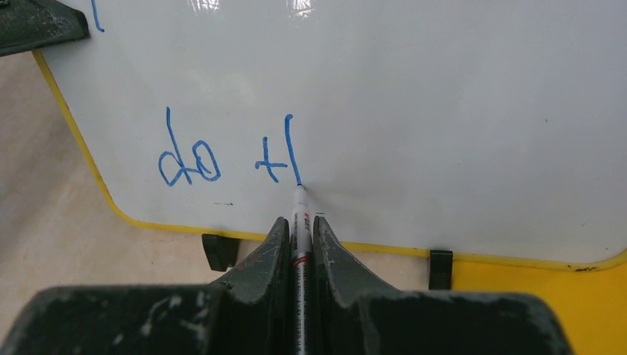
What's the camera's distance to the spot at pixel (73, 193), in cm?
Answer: Its depth is about 32.4 centimeters.
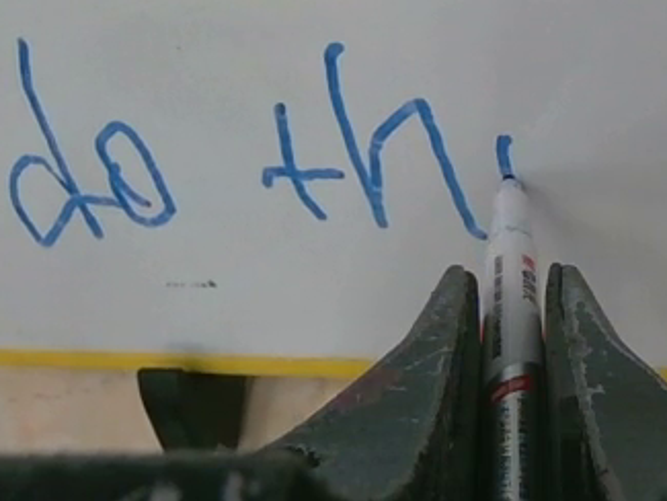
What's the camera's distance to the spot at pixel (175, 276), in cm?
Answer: Its depth is about 25.2 centimeters.
